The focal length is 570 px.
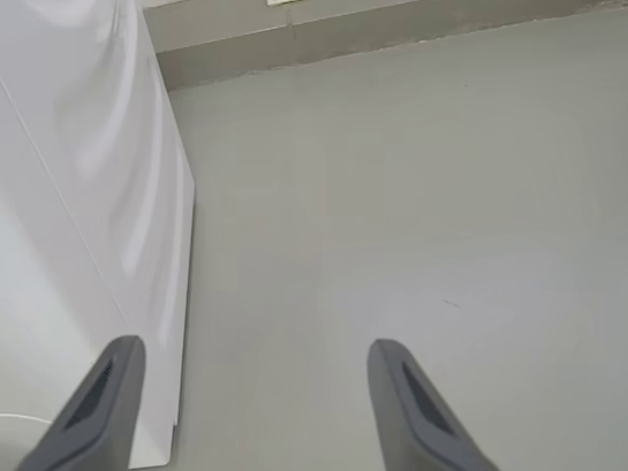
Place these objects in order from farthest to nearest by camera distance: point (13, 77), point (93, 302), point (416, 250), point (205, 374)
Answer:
point (416, 250), point (205, 374), point (93, 302), point (13, 77)

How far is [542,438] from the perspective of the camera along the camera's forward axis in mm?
472

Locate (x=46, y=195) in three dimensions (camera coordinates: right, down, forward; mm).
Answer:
(-154, -24, 312)

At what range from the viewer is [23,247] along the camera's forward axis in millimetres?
285

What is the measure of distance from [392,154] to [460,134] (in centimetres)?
9.9

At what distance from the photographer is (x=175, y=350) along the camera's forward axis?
531 mm

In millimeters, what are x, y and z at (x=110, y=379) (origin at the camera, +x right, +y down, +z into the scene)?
(-34, 23, 87)

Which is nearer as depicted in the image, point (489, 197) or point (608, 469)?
point (608, 469)

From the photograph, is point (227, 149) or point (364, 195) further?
point (227, 149)

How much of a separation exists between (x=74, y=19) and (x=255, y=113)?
56.2 centimetres

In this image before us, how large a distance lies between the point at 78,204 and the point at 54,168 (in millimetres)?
34

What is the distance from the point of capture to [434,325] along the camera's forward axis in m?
0.57

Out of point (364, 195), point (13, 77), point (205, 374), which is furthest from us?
point (364, 195)

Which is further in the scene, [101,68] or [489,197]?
[489,197]

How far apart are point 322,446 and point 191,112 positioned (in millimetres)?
684

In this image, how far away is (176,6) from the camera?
47.07 inches

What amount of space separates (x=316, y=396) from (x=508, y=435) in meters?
0.17

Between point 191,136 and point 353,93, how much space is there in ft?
0.89

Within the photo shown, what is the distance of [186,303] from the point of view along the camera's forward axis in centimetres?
63.3

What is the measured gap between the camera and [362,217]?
717 mm

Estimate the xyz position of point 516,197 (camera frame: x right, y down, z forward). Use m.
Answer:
(0.234, -0.043, 0.714)

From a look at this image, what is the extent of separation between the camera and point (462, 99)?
2.966 feet

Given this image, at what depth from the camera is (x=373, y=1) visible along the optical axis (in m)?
1.05
